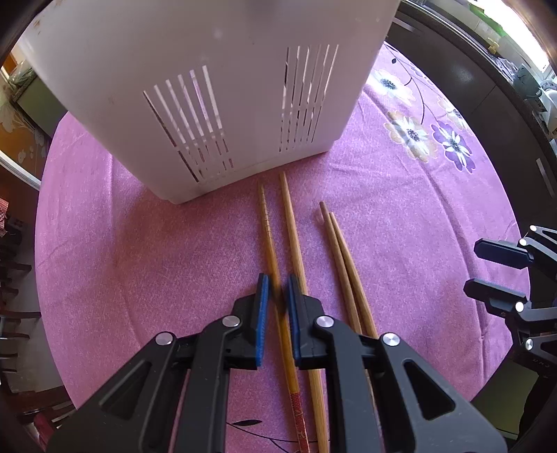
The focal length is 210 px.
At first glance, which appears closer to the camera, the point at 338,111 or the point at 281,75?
the point at 281,75

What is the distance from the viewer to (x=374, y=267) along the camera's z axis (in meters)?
0.134

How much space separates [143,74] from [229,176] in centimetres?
9.0

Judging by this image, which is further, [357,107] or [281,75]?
[357,107]

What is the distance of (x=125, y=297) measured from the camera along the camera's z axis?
12.2 cm

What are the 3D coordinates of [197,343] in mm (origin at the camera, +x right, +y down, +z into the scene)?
(-29, 42, 67)

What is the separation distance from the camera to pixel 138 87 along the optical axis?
0.048 m

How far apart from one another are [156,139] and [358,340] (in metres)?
0.114

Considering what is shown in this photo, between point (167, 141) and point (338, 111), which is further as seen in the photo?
point (338, 111)

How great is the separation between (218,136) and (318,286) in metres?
0.103

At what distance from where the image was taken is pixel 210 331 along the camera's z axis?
73 millimetres

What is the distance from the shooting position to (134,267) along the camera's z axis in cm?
12.8

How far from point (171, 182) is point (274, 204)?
68 millimetres

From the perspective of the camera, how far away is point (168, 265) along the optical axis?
13.0 centimetres

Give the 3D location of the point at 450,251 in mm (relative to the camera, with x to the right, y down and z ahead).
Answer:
(149, 20, 138)

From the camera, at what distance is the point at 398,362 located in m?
0.054

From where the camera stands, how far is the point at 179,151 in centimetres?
9.0

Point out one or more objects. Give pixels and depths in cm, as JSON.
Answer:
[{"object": "red-handled chopstick", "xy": [270, 244], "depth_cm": 13.4}, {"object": "white holder", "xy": [209, 87], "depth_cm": 6.3}]
